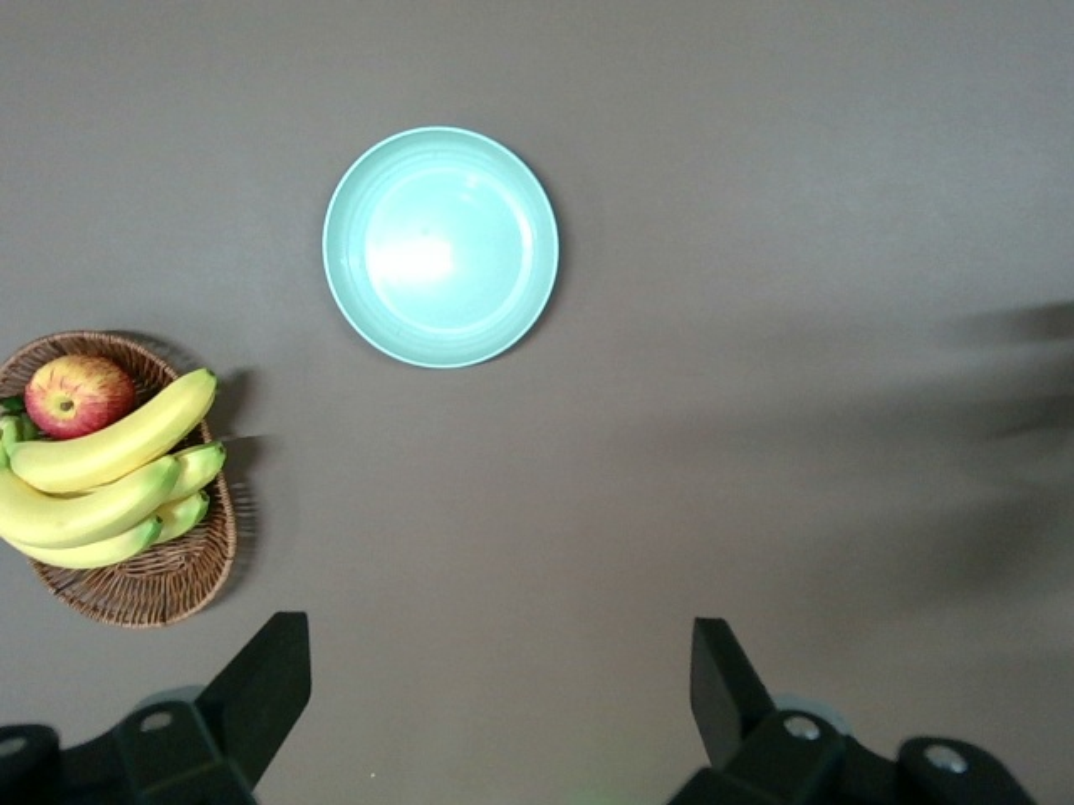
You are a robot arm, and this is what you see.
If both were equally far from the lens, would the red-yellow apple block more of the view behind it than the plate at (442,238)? no
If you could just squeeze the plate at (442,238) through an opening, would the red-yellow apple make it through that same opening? yes
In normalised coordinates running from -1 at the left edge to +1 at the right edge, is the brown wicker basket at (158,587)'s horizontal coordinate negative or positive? negative
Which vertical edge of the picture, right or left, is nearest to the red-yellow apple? left
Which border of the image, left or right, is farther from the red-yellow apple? right
